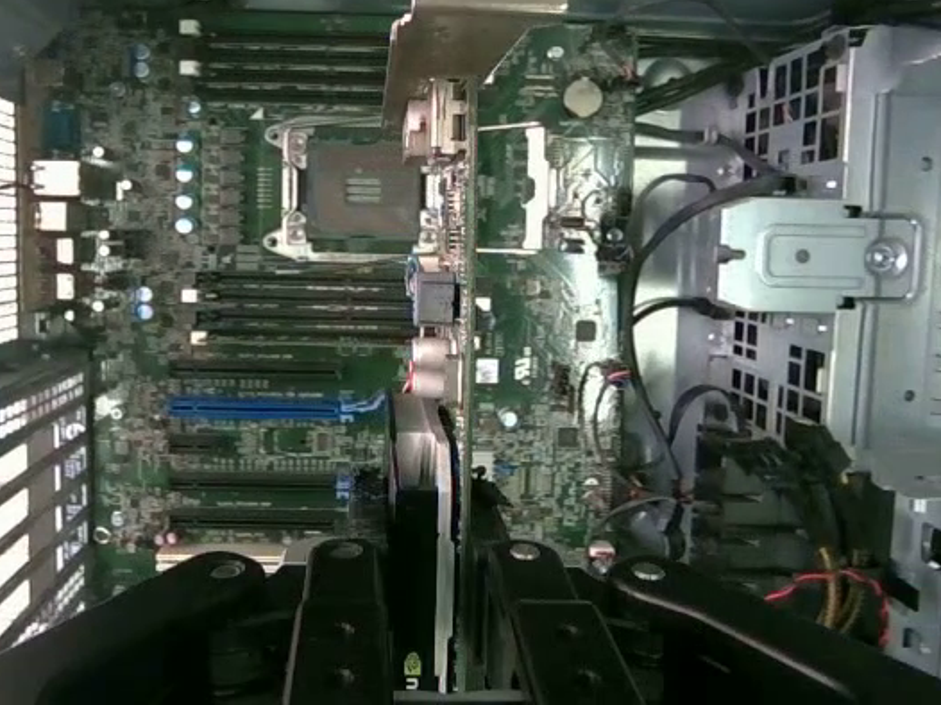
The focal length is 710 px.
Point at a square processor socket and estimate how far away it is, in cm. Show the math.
Location: (362, 194)
Opposite edges: (304, 187), (418, 194)
Apparent size = √((418 − 304)² + (194 − 187)²) = 114 px
True size ≈ 6.0 cm
Distance = focal length × true size ÷ apparent size = 710 × 6.0 ÷ 114 = 37.4 cm
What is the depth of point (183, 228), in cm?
36.2
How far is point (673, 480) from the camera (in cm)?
36.3
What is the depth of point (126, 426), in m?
0.377
